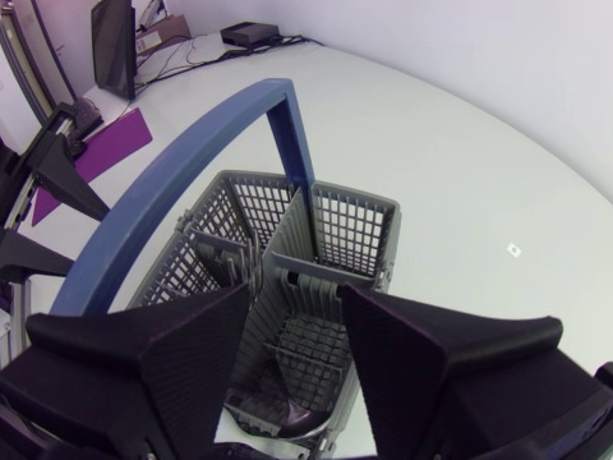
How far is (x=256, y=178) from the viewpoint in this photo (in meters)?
0.230

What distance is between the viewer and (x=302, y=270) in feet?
0.629

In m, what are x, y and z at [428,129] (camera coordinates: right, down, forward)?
(0.203, -0.163, 0.430)

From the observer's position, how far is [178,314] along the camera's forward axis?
6.0 centimetres

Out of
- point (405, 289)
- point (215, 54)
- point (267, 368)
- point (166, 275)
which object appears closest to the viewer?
point (166, 275)

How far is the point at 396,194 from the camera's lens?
35.5cm

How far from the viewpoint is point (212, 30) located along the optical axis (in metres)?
1.295

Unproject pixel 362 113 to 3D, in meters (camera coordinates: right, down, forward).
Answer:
(0.099, -0.204, 0.476)

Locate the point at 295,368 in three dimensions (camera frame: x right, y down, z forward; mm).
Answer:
(-9, 119, 229)

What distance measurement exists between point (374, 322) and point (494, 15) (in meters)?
0.555

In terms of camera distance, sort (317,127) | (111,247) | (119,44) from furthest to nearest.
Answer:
(119,44)
(317,127)
(111,247)

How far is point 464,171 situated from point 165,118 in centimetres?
60.9

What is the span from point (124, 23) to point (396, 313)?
3.017ft

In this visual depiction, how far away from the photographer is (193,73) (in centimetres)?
73.0

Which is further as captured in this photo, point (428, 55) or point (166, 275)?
point (428, 55)

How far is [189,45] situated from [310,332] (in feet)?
4.160

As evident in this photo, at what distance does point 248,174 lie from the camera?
0.758 feet

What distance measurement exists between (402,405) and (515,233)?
1.109ft

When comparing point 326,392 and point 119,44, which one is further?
point 119,44

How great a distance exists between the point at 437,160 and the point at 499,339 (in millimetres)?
396

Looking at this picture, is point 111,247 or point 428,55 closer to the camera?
point 111,247

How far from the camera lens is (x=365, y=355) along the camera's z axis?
83mm

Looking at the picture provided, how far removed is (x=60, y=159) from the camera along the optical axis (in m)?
0.132
